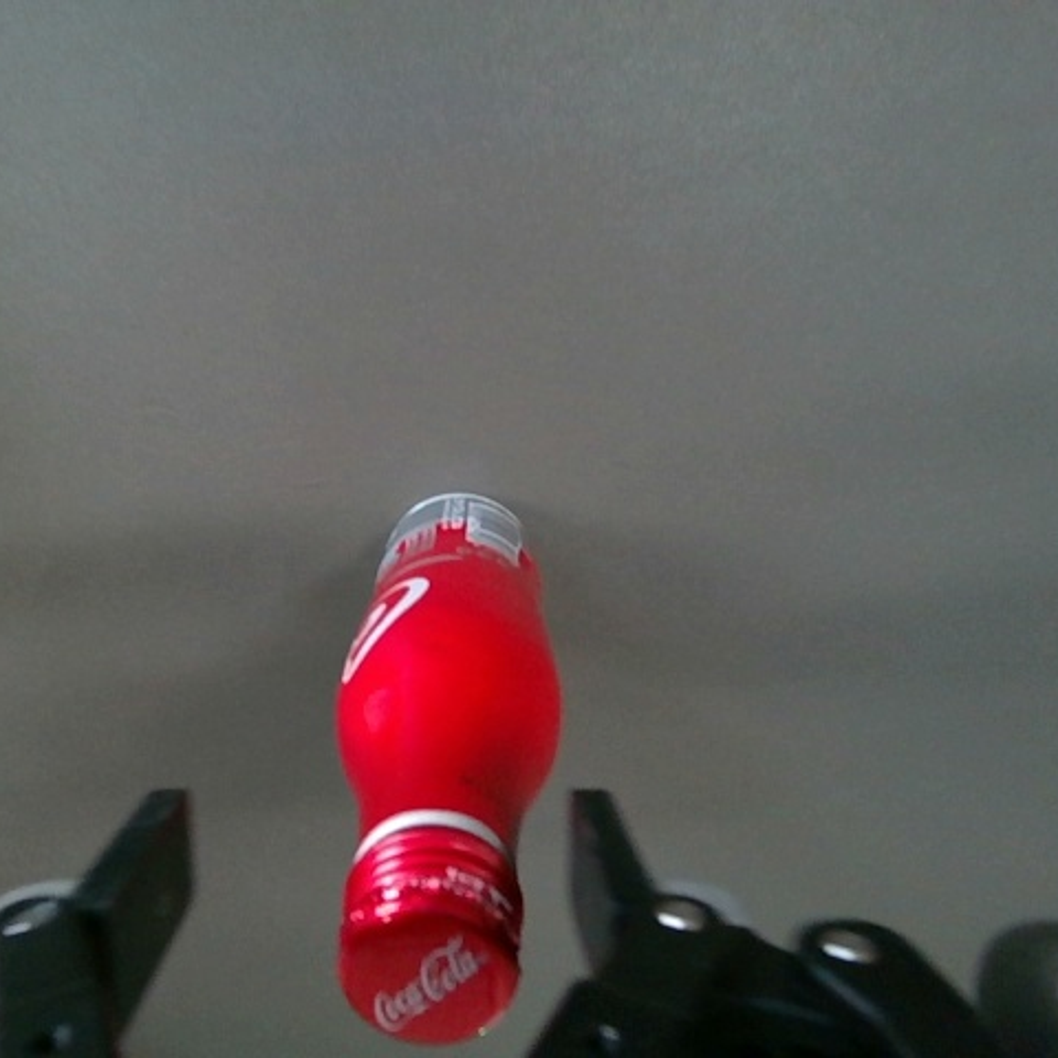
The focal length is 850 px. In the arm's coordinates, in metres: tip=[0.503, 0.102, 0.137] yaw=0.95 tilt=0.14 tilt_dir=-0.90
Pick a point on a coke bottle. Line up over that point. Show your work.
Coke bottle: at (448, 717)
Where the gripper would land: (368, 822)
Offset right in the picture ≈ 0.015 m
Offset up in the picture ≈ 0.017 m
Picture right, in the arm's axes = (cos(yaw), sin(yaw)) = (cos(0.95), sin(0.95)) = (0.582, 0.813)
Picture up, in the arm's axes = (-sin(yaw), cos(yaw)) = (-0.813, 0.582)
Move = offset right × picture right + offset up × picture up = 0.015 × (0.582, 0.813) + 0.017 × (-0.813, 0.582) = (-0.005, 0.022) m
New position = tip + move = (0.503, 0.102) + (-0.005, 0.022) = (0.498, 0.124) m
Length of the move = √((-0.005)² + 0.022²) = 0.023 m
Lined up already (within 0.02 m)? 0.023 ≥ 0.02, so no
